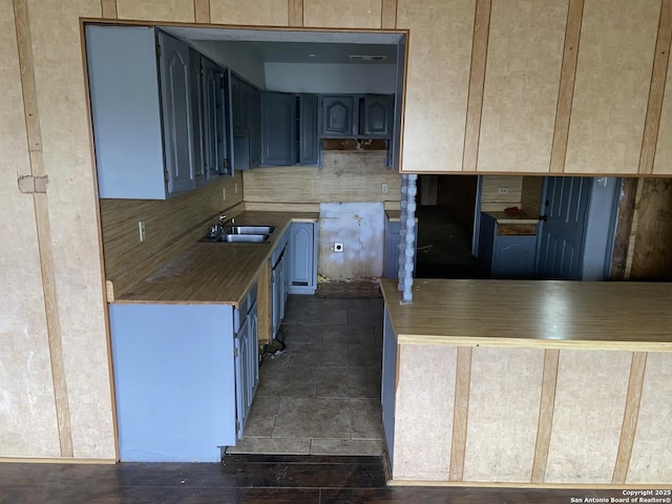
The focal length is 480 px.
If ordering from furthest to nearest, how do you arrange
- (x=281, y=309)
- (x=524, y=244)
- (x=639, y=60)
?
(x=524, y=244)
(x=281, y=309)
(x=639, y=60)

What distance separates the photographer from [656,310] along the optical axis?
95.0 inches

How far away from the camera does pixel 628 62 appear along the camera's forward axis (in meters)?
2.05

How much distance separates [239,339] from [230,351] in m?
0.11

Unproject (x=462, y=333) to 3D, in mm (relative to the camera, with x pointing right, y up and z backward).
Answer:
(565, -363, -2123)

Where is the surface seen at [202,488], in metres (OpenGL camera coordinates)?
(-0.65, -1.15, -2.30)

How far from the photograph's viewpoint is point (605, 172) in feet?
7.08

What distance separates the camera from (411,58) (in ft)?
6.72

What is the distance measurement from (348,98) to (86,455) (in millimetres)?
3998

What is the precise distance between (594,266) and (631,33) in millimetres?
2203

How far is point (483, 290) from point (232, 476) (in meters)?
1.64

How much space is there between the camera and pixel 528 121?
211cm

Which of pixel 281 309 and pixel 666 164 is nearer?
pixel 666 164

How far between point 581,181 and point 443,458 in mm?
2702

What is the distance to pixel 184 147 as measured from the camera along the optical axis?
2535 millimetres

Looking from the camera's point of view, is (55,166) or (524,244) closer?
(55,166)

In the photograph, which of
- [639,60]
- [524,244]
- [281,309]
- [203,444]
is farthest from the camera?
[524,244]

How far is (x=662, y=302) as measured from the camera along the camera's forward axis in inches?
98.8

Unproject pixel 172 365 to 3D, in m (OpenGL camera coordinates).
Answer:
(-0.83, -0.58, -2.40)

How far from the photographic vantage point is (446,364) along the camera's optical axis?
218cm

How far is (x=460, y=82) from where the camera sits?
207cm

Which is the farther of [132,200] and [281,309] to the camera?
[281,309]

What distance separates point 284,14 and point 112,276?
147 centimetres
